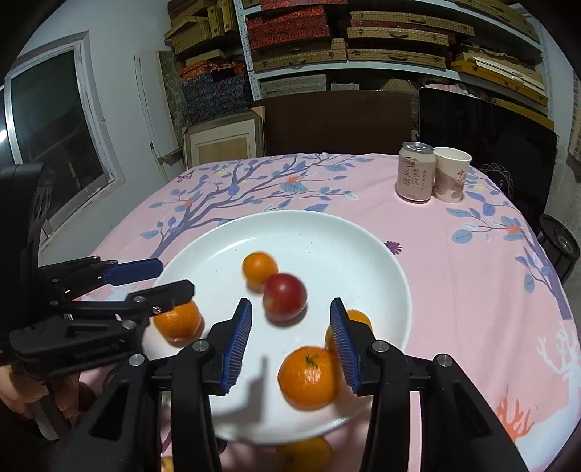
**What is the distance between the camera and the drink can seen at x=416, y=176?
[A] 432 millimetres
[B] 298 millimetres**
B

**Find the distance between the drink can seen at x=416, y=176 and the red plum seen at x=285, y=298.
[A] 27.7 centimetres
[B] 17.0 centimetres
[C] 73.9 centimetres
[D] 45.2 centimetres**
A

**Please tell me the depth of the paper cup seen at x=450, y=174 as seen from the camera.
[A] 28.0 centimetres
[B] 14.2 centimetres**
A

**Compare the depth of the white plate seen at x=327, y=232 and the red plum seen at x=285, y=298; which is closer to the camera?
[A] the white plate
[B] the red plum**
B

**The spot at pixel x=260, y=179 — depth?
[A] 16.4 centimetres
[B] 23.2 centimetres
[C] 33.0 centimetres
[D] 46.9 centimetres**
D

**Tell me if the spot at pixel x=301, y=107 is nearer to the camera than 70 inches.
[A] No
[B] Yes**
B

